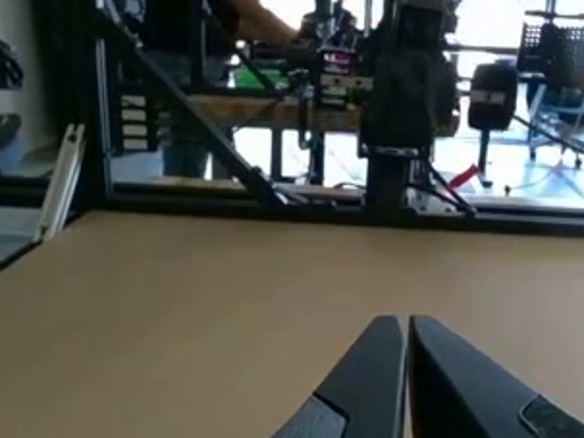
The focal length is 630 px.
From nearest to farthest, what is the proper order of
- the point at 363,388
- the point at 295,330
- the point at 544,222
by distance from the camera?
the point at 363,388, the point at 295,330, the point at 544,222

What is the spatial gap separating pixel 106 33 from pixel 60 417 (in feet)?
1.52

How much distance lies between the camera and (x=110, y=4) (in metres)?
0.73

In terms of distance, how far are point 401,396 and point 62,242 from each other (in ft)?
2.11

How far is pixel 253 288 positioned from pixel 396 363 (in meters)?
0.49

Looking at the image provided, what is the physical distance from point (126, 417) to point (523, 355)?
0.29 m

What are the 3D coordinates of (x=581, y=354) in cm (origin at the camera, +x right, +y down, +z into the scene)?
(22.9, 10.7, 47.1)

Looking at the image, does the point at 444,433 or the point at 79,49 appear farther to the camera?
the point at 79,49

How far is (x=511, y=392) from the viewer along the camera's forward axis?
0.241ft

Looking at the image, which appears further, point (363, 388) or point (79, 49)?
point (79, 49)

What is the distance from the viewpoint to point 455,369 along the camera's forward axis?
8.1 cm

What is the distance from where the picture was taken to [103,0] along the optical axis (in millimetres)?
722

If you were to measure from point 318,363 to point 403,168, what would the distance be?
336 mm

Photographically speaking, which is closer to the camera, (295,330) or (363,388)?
(363,388)

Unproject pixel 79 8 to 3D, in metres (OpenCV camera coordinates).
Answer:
(-0.227, -0.227, 0.719)

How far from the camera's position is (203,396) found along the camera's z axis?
1.377ft

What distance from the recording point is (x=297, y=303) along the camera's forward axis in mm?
544

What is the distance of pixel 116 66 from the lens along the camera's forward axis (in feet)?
2.48

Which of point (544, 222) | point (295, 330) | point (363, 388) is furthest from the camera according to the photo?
point (544, 222)

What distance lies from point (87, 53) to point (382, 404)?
0.72 m

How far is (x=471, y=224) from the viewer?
0.72 meters

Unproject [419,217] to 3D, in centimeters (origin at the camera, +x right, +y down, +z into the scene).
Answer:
(15.0, -0.2, 72.5)

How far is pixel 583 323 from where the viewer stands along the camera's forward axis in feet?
1.70
